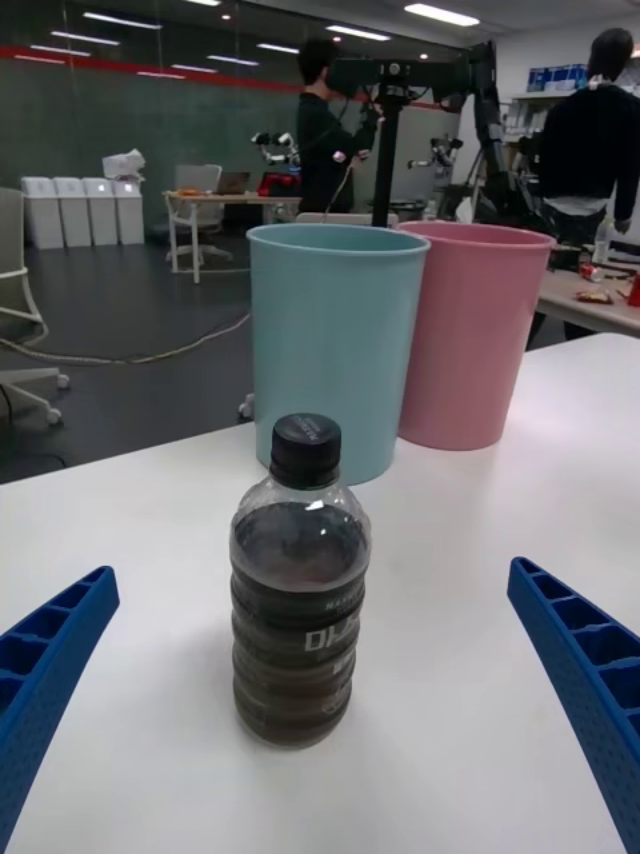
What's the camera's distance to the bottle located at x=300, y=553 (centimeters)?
22.6 centimeters

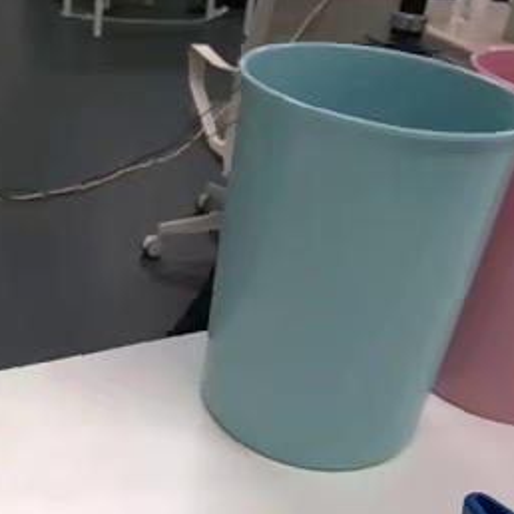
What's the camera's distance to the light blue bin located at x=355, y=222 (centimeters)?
39.2 centimeters

